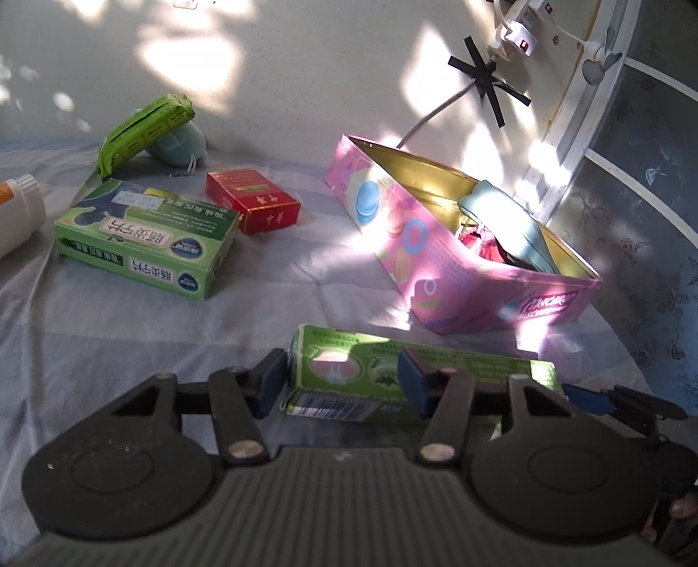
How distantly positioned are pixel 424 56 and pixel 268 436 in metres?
0.537

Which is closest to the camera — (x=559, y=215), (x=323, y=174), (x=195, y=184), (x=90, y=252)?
(x=90, y=252)

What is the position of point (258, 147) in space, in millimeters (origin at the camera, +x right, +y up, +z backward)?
(-122, 198, -448)

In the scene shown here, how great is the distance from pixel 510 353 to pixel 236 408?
0.250 meters

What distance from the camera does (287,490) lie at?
0.050 metres

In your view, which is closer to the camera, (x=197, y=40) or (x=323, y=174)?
(x=197, y=40)

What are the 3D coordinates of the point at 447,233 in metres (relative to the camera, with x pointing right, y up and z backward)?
(0.077, 0.034, -0.226)

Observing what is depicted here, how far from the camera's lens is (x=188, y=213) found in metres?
0.210

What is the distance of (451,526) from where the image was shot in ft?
0.132

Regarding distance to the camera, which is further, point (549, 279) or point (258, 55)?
point (258, 55)

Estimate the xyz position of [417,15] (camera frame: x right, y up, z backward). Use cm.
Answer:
(11.7, 40.2, -36.3)

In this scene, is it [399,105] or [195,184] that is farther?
[399,105]

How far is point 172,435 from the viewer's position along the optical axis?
0.060 m

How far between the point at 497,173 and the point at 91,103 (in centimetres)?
76.0

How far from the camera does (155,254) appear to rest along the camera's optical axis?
0.169 m

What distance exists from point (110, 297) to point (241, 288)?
88 millimetres

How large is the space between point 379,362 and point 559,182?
2.343 feet

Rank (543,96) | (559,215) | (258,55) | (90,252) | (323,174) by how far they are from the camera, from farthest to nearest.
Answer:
(559,215) > (543,96) > (323,174) > (258,55) > (90,252)

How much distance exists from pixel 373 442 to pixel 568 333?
0.320m

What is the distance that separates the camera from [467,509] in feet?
0.142

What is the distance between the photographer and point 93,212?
17.1 centimetres

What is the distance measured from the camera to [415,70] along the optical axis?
430mm

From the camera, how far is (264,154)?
1.502ft
